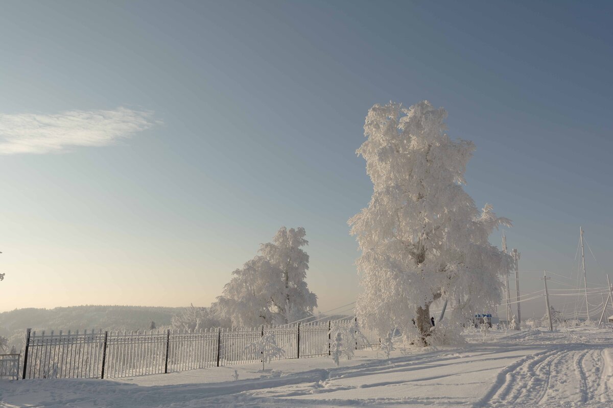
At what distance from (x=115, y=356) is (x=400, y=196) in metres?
14.8

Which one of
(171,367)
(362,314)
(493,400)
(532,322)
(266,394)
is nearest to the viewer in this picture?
(493,400)

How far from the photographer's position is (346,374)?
1476 centimetres

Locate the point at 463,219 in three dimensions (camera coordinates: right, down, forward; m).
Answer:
(7.82, 0.78, 21.00)

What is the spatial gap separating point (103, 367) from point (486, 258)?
17.5 meters

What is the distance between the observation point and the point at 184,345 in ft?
57.6

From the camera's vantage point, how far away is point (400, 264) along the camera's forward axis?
21.4 m

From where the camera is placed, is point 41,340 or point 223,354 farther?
point 223,354

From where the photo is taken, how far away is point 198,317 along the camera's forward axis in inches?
1906

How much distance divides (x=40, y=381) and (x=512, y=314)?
48.4 meters

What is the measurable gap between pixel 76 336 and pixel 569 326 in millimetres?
63796

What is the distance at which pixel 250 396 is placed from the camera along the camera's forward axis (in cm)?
1139

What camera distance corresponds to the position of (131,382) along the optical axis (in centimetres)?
1373

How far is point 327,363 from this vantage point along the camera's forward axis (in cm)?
1788

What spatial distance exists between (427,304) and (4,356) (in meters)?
18.6

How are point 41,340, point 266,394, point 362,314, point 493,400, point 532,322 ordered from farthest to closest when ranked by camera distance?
point 532,322, point 362,314, point 41,340, point 266,394, point 493,400

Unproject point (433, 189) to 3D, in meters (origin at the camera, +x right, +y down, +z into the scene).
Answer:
(6.66, -0.73, 21.98)

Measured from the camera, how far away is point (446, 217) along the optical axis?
21.8 meters

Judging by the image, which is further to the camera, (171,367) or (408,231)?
(408,231)

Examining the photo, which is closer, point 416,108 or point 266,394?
point 266,394

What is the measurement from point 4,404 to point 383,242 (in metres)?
17.0

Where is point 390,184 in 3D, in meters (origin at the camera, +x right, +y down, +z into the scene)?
(4.55, -1.07, 22.80)

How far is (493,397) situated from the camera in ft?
31.3
